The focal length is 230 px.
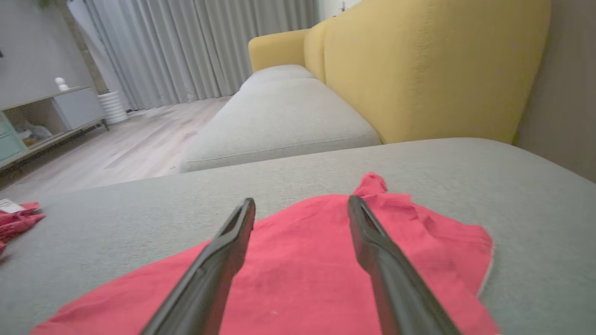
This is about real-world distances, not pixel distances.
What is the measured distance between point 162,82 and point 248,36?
1443 millimetres

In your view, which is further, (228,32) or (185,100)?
(185,100)

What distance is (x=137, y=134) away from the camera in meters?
2.286

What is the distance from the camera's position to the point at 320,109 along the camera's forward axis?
2.470 ft

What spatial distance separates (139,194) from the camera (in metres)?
0.373

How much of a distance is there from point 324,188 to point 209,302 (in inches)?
10.05

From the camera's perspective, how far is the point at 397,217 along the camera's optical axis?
0.211 metres

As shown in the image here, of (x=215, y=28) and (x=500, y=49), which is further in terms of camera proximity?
(x=215, y=28)

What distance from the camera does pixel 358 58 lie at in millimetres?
780

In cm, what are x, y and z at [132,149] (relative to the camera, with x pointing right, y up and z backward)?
(-138.2, 31.0, -187.9)

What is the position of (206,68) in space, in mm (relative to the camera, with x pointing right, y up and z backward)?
(-1350, 1737, -3336)

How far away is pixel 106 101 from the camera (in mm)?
2701

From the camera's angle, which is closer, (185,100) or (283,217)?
(283,217)

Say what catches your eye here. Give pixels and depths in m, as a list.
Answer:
- garment [303, 265]: 0.185 m
- low cabinet [42, 116]: 2.006 m

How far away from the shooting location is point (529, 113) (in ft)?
1.697

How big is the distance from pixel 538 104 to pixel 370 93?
394mm

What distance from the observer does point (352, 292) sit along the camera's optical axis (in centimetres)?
16.8

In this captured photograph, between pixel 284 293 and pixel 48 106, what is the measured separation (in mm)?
3015
